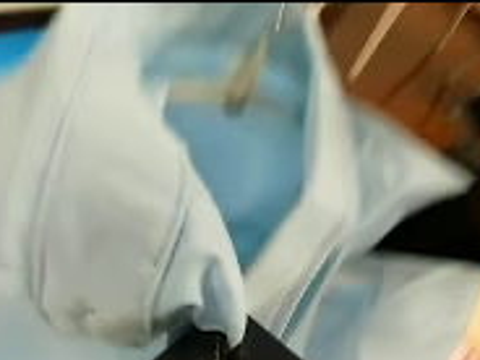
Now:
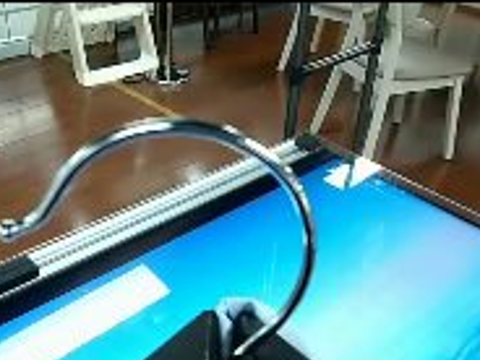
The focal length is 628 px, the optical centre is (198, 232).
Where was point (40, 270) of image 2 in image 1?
out of view
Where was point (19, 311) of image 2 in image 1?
out of view
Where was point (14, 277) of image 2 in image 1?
out of view
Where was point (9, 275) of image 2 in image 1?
out of view
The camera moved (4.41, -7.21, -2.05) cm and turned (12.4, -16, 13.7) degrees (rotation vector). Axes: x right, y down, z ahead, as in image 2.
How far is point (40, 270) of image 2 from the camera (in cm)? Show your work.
In image 1: out of view, so can't triangulate
Estimated depth ≈ 92.6 cm
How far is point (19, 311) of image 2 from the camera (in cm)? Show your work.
In image 1: out of view, so can't triangulate
Estimated depth ≈ 87.7 cm
